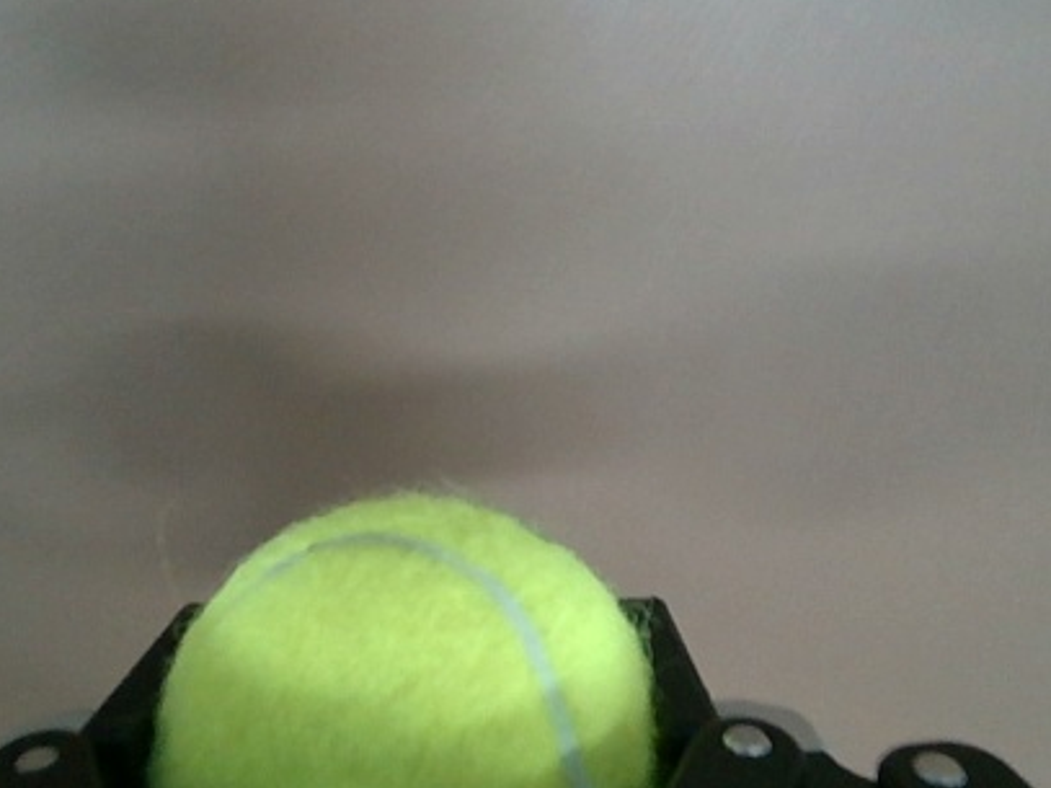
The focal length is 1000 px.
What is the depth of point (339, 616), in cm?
10.9
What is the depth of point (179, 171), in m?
0.231
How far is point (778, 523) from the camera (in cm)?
26.5
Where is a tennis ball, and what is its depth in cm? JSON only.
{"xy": [406, 698], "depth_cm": 10.3}
